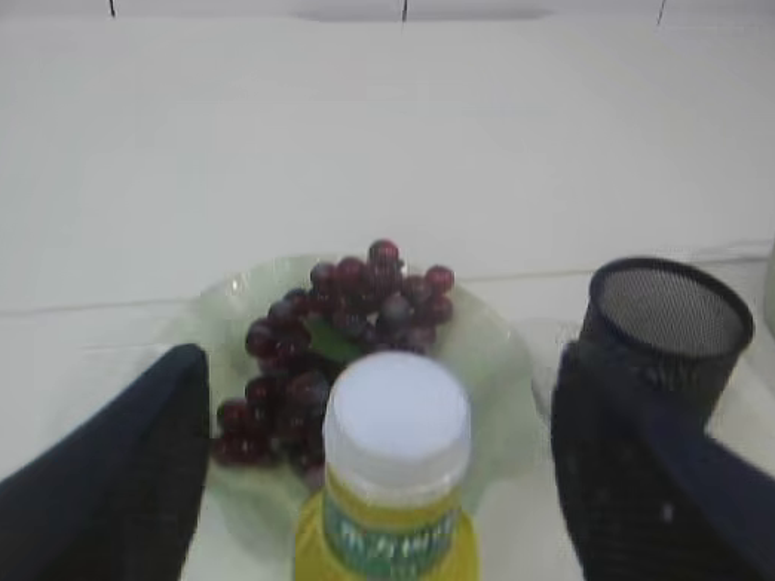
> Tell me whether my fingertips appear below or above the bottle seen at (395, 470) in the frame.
above
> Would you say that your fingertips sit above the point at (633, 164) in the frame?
no
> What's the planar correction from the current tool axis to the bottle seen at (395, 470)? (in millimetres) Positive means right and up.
(5, -59)
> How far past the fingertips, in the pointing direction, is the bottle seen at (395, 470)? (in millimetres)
49
